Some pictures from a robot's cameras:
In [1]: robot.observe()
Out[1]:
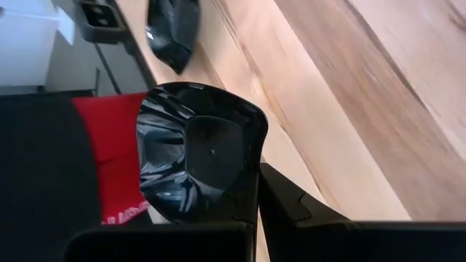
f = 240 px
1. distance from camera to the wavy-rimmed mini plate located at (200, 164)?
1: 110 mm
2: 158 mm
1
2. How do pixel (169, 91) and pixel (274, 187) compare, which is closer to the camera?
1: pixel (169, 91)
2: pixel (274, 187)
2
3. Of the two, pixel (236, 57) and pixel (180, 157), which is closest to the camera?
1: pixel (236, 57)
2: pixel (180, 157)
2
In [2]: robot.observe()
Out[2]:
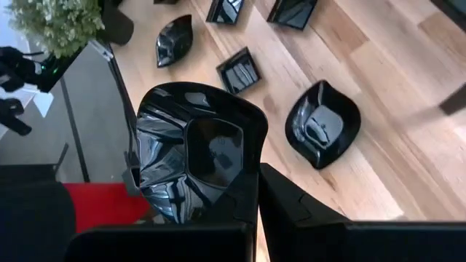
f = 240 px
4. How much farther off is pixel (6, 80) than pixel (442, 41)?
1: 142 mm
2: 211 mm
2
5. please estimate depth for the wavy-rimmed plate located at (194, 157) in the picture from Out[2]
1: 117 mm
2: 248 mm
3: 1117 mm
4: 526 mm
1
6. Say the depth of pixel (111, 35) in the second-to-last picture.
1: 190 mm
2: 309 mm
2
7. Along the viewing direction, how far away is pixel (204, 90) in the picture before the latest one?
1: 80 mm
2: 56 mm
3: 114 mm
3
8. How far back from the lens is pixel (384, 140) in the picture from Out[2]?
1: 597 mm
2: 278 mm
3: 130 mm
2
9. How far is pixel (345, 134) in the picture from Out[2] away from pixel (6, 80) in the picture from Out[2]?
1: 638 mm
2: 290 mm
1
